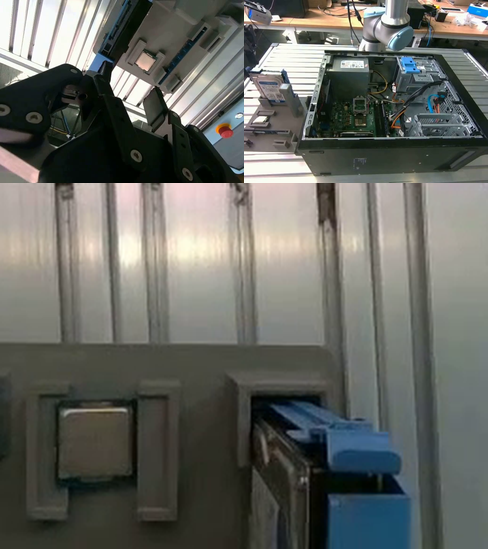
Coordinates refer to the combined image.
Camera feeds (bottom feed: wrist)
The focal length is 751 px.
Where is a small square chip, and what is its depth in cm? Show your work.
Location: (94, 440)
Edges: (96, 404), (96, 481)
Apparent size = 481 - 404 = 77 px
Actual size ≈ 3.3 cm
Depth = focal length * actual size / apparent size = 751 * 3.3 / 77 = 32.2 cm
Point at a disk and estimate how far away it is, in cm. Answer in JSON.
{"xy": [355, 519], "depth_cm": 18.1}
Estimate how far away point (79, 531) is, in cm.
32.7
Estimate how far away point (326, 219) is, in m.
0.351
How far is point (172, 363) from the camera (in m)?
0.331
